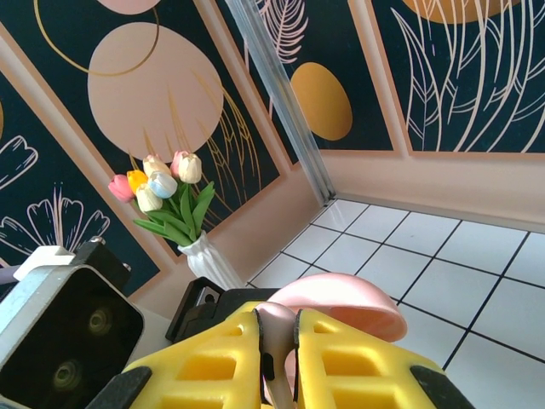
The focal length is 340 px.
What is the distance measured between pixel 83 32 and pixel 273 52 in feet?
1.20

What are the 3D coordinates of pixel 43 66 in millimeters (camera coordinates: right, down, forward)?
(-366, -226, 531)

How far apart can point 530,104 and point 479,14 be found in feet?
0.44

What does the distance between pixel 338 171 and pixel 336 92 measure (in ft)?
0.70

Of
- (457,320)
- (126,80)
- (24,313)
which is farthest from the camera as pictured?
(126,80)

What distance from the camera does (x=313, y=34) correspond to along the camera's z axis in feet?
2.05

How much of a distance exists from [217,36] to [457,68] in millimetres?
455

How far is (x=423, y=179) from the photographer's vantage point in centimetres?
64.5

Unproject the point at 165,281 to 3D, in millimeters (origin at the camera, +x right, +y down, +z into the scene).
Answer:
(-218, 151, 687)

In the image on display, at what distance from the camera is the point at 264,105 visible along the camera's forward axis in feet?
2.52

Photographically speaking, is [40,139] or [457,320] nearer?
[457,320]

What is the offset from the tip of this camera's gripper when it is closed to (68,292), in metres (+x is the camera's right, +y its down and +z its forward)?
(-0.067, -0.008, 0.013)

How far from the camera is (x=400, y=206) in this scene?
0.69 metres

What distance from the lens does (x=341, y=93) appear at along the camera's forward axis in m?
0.67

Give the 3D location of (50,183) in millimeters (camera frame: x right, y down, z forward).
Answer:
(-370, -41, 557)

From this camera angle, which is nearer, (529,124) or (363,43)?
(529,124)

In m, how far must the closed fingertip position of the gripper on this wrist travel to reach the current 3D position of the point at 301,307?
0.01

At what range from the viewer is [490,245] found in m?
0.51

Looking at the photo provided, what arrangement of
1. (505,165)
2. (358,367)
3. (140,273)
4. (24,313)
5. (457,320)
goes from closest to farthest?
(358,367) < (24,313) < (457,320) < (505,165) < (140,273)

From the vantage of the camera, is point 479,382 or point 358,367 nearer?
point 358,367

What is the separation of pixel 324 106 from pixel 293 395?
27.39 inches

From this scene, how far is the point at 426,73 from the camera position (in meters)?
0.52

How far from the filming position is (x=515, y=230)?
0.52 m

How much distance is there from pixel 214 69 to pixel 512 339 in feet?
2.19

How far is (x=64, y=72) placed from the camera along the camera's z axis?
548mm

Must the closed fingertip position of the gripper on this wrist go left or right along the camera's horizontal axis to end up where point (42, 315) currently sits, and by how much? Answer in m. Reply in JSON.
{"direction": "left", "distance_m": 0.070}

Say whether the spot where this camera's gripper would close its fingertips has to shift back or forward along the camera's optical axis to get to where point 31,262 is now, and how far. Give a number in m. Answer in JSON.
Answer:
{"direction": "forward", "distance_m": 0.047}
